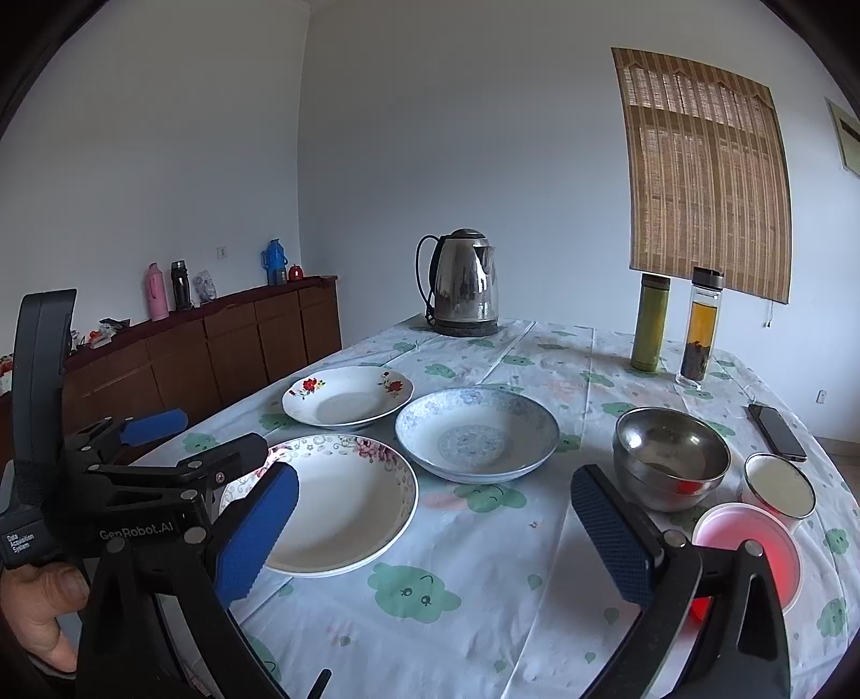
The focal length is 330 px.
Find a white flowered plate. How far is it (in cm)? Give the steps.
Position in the image: (344, 397)
Edges: (283, 408), (412, 386)
Span in the image = √((412 − 283)² + (408 − 386)²) = 131 px
Physical span ≈ 17.5 cm
Depth = focal length × physical span / span in the image = 330 × 17.5 / 131 = 44.1 cm
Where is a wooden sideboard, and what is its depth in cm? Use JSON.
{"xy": [198, 360], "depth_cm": 157.1}
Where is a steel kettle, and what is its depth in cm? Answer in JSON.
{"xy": [464, 309], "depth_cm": 74.9}
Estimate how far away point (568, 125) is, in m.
1.40
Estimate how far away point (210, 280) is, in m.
1.88
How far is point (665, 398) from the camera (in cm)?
43.3
